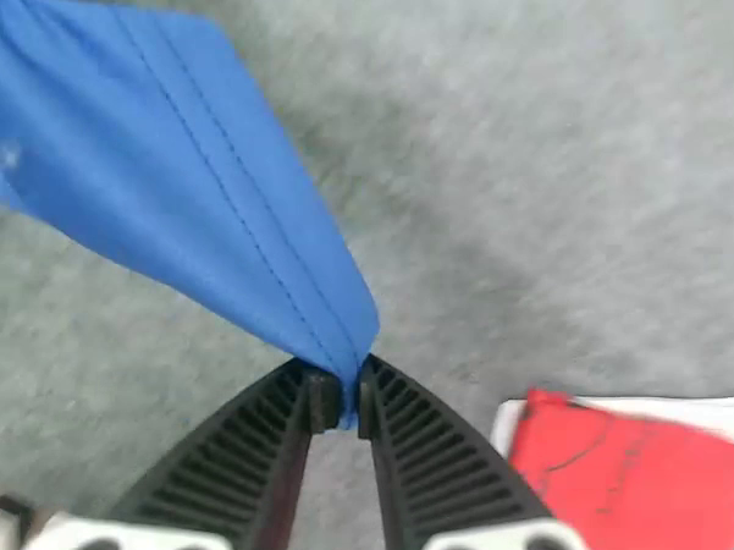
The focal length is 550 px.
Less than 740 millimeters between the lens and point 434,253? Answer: Yes.
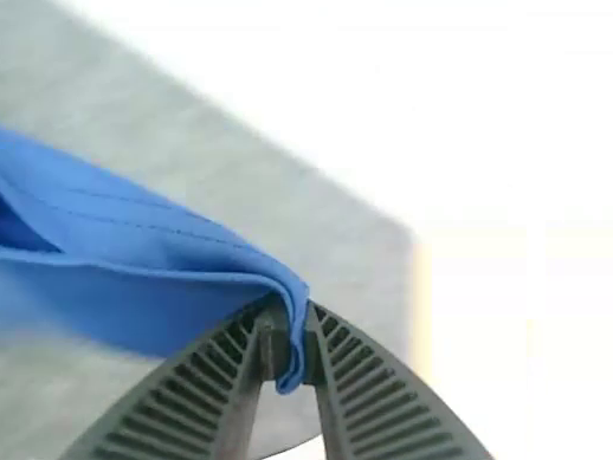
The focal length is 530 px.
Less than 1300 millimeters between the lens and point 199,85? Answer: Yes.
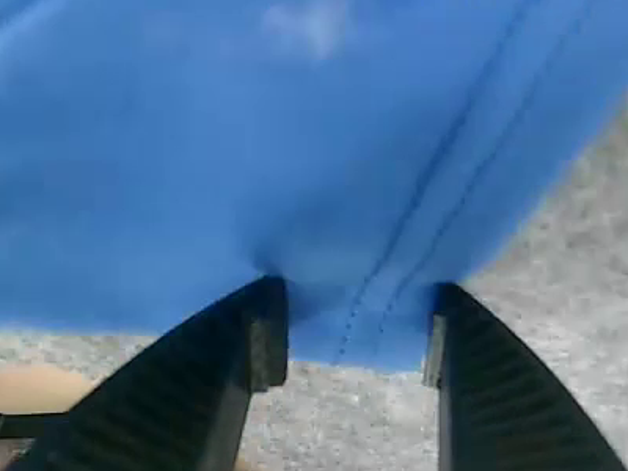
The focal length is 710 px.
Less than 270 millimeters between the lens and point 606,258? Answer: Yes.
